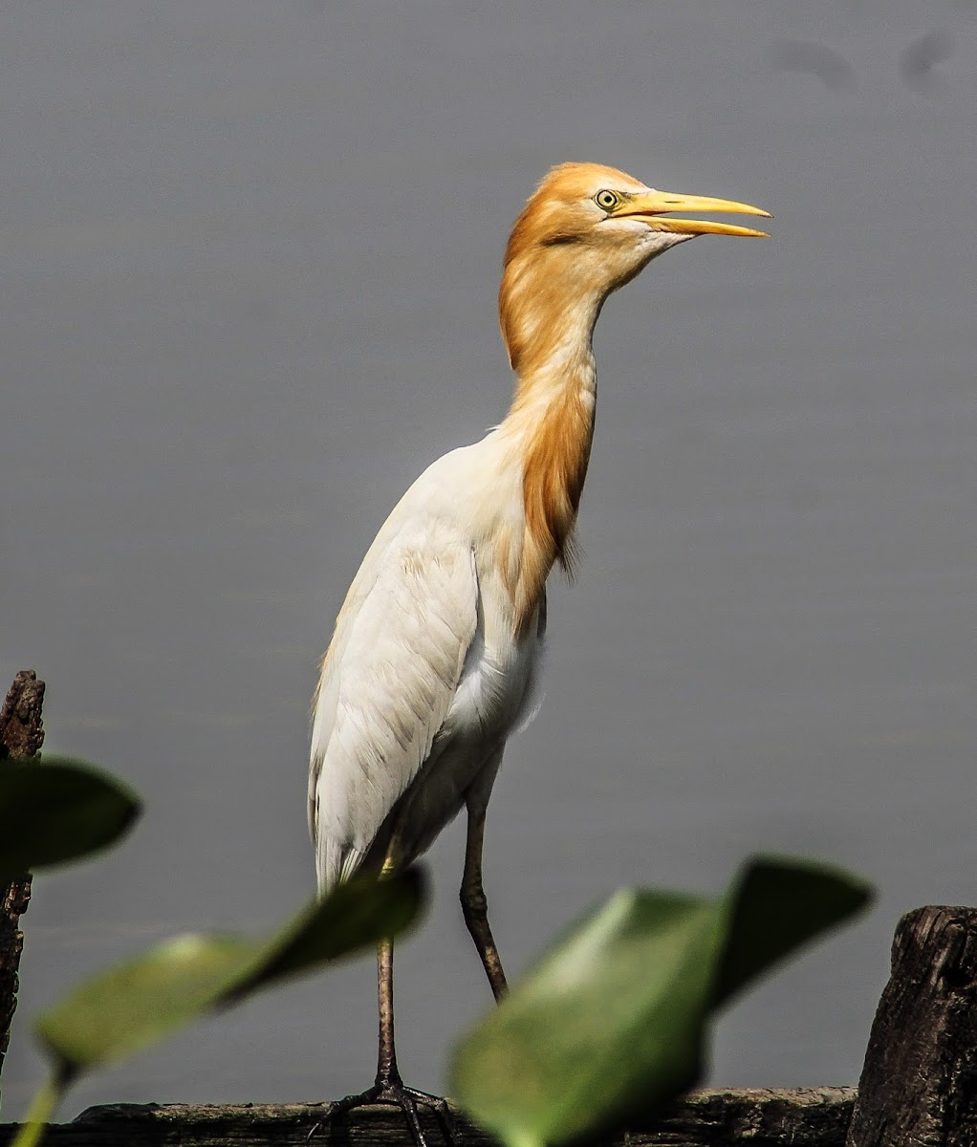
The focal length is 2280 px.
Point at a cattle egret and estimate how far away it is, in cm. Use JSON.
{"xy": [474, 569], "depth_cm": 107.0}
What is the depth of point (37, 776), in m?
0.487
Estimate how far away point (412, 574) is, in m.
1.071
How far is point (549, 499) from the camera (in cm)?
110.3
